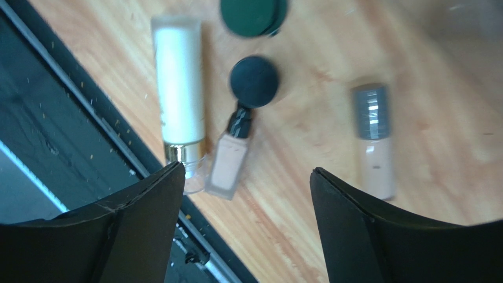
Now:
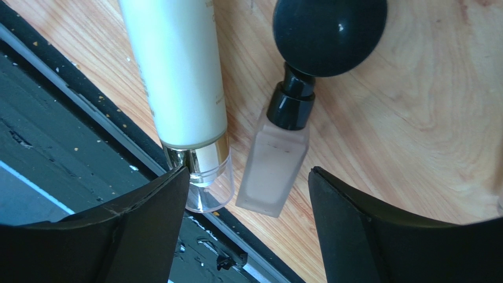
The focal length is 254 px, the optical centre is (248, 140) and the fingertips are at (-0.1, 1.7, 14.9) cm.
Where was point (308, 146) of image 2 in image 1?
[248, 148]
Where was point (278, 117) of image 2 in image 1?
[232, 130]
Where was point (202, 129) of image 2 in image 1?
[191, 133]
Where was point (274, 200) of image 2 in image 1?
[229, 187]
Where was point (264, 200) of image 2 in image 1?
[222, 187]
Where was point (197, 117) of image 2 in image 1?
[189, 126]
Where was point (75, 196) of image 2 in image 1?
[76, 196]
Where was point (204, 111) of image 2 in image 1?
[194, 123]
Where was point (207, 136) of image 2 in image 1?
[193, 138]
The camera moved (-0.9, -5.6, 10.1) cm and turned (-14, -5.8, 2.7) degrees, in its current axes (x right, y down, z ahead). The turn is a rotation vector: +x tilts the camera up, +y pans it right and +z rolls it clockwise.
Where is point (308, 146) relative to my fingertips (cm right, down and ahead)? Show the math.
Same point in image 1: (248, 148)
Lens distortion: small
Without the rotation = (248, 148) rotated by (14, 5.8, -2.7) degrees = (273, 84)
Shift in y = 84 - 146 = -62 px
Pixels from centre = 84 - 140 = -56 px
Depth = (focal length × move down - pixels from centre × move ahead) / shift = (254 × (-5.6) - (-56) × 10.1) / (-62) = (-1422.4 - (-565.6)) / (-62) = -856.8 / (-62) = 13.8 cm
Right of the camera = (x - centre x) × depth / focal length = (308 - 248) × 13.8 / 254 = 3.3 cm
Down from the camera = (y - centre y) × depth / focal length = (146 - 140) × 13.8 / 254 = 0.3 cm
From the fingertips = (right, down, depth) - fingertips = (3.3, 0.3, 13.8) - (-0.1, 1.7, 14.9) = (3.4, -1.4, -1.1) cm
If I closed now, would that point be between the fingertips? maybe
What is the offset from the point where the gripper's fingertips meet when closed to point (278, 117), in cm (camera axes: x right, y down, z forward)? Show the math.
Same point in image 1: (232, 130)
Lens distortion: small
Without the rotation = (232, 130) rotated by (14, 5.8, -2.7) degrees = (256, 66)
Shift in y = 66 - 117 = -51 px
Pixels from centre = 66 - 140 = -74 px
Depth = (focal length × move down - pixels from centre × move ahead) / shift = (254 × (-5.6) - (-74) × 10.1) / (-51) = (-1422.4 - (-747.4)) / (-51) = -675 / (-51) = 13.2 cm
Right of the camera = (x - centre x) × depth / focal length = (278 - 248) × 13.2 / 254 = 1.6 cm
Down from the camera = (y - centre y) × depth / focal length = (117 - 140) × 13.2 / 254 = -1.2 cm
From the fingertips = (right, down, depth) - fingertips = (1.6, -1.2, 13.2) - (-0.1, 1.7, 14.9) = (1.7, -2.9, -1.7) cm
If I closed now, would that point be between the fingertips? no
